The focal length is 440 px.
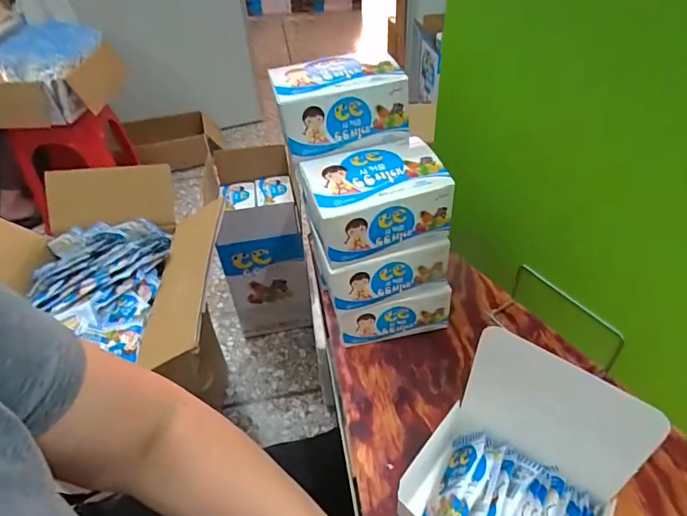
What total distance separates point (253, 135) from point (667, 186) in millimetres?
2111

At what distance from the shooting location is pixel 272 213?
3.555 feet

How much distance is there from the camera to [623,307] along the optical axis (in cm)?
68.9

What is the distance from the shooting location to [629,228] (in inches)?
23.14

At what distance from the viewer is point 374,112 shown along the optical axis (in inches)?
19.42

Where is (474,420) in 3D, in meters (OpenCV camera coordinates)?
(0.127, 0.157, 0.419)

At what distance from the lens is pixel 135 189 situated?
96.2 cm

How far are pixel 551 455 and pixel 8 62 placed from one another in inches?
74.93

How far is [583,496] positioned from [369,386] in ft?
0.800

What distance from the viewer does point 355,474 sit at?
0.464 meters

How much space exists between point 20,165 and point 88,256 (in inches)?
43.38

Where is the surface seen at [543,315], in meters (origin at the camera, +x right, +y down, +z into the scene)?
(0.272, 0.078, 0.583)

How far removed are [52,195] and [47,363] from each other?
2.875 feet

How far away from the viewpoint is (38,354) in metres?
0.254

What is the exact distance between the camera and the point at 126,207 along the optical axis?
0.979 metres

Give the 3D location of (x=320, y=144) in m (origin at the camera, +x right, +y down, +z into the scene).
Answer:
(-0.025, -0.127, 0.497)

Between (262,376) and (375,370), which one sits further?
(262,376)

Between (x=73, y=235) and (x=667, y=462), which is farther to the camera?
(x=73, y=235)

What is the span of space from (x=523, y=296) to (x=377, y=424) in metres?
0.264

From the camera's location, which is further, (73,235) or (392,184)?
(73,235)

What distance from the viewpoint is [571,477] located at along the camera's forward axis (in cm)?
37.8

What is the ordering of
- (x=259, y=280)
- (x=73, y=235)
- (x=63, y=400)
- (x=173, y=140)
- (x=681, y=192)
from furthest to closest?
(x=173, y=140) → (x=259, y=280) → (x=73, y=235) → (x=681, y=192) → (x=63, y=400)

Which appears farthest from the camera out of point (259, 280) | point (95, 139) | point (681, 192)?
point (95, 139)
